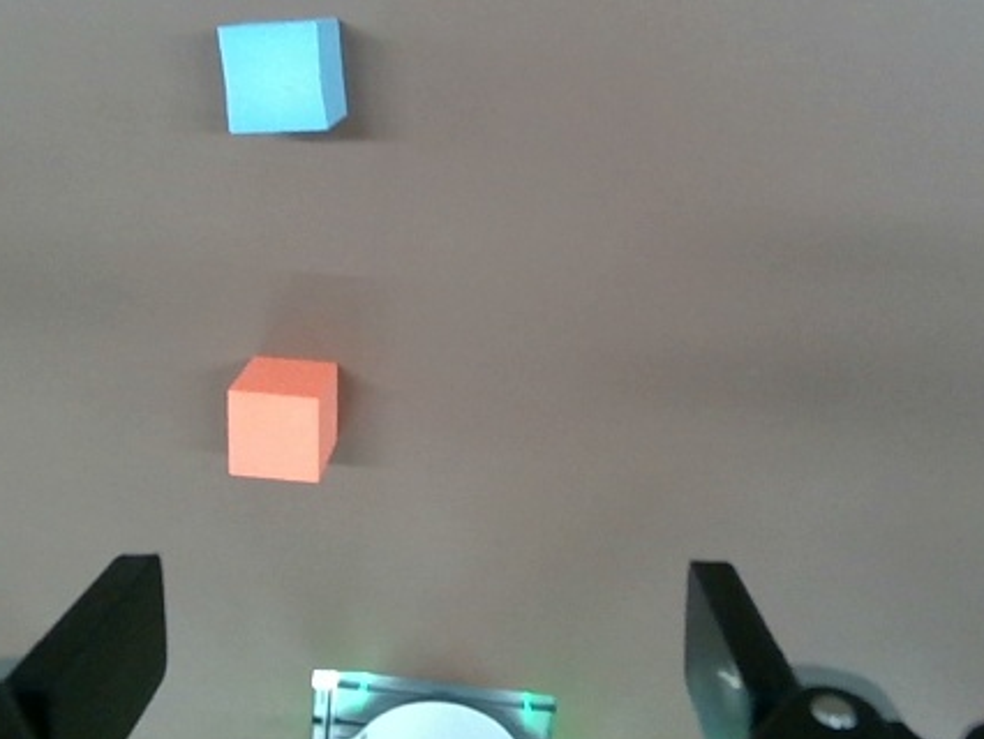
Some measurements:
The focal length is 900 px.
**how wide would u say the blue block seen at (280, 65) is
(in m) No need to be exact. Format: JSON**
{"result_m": 0.07}

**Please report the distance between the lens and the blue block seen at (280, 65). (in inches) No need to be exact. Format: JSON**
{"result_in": 20}

